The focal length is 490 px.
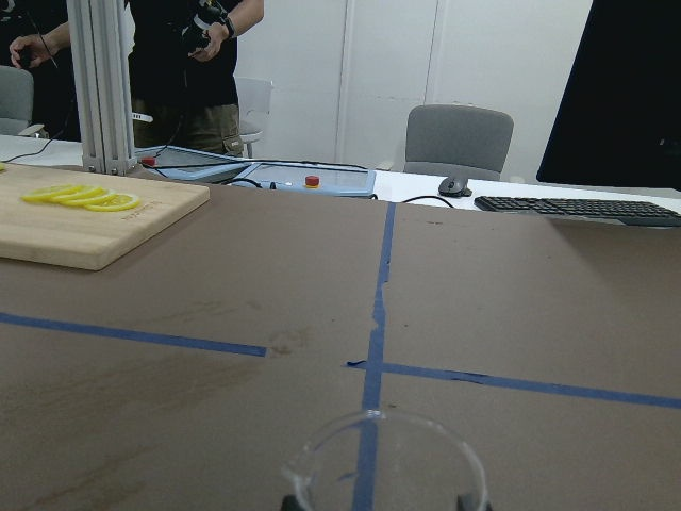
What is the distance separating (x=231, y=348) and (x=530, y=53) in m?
2.452

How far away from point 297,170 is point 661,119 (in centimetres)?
71.9

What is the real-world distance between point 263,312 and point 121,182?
1.138 feet

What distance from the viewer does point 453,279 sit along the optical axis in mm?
457

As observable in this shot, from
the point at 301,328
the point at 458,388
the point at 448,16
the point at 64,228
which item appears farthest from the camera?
the point at 448,16

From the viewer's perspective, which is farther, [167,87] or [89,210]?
[167,87]

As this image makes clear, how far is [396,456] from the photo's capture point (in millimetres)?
244

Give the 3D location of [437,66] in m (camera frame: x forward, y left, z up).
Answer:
(2.391, -0.467, 0.911)

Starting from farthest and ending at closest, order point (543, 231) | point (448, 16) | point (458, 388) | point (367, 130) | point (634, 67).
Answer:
point (367, 130) > point (448, 16) > point (634, 67) > point (543, 231) > point (458, 388)

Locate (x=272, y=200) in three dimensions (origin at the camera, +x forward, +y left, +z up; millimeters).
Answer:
(649, 91, 70)

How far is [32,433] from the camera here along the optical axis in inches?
9.53

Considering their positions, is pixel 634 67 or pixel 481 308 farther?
pixel 634 67

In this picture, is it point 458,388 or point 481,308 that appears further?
point 481,308

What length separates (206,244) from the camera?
489 mm

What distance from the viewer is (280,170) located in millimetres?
1137

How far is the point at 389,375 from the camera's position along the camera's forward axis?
310mm

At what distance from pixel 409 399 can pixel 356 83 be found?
2.358 m

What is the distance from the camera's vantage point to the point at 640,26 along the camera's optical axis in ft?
2.063

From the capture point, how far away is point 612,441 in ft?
0.880

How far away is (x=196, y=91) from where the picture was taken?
1.609 metres

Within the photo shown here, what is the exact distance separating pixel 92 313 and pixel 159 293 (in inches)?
2.00

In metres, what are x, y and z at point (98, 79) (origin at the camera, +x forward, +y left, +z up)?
(0.638, 0.316, 0.227)

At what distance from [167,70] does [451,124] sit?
1.146 meters
